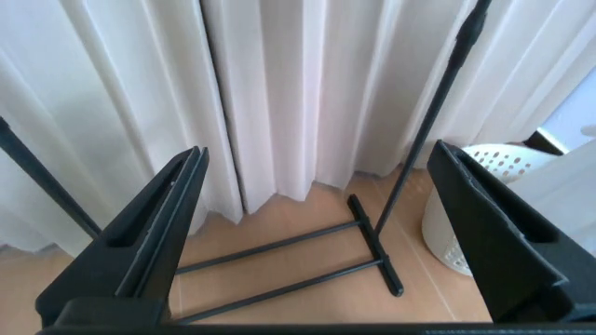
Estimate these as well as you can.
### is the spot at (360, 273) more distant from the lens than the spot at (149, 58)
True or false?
true

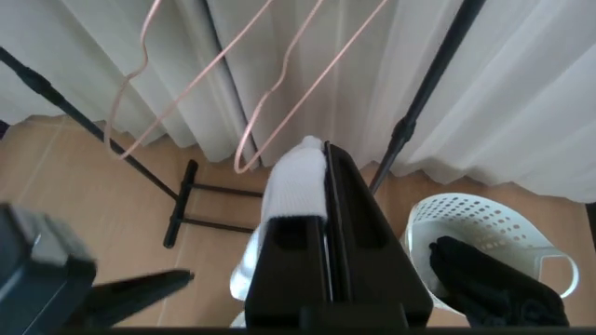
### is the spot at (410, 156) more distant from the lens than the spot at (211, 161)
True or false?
false

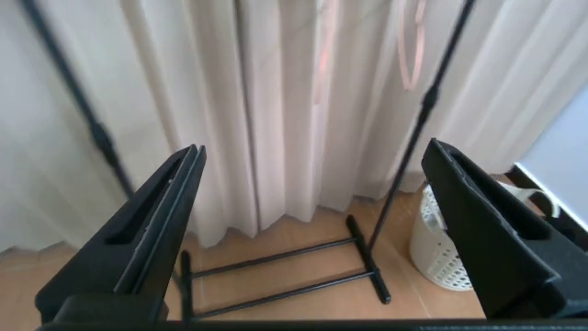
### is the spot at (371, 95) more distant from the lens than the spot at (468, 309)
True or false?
false

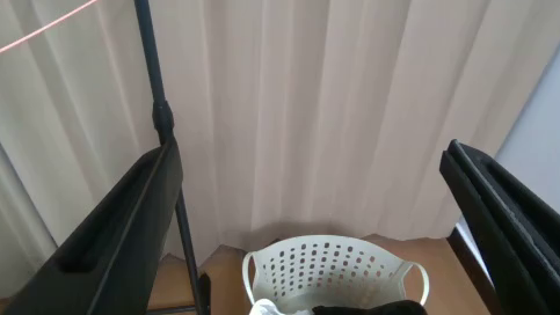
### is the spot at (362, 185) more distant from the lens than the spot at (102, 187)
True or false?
true

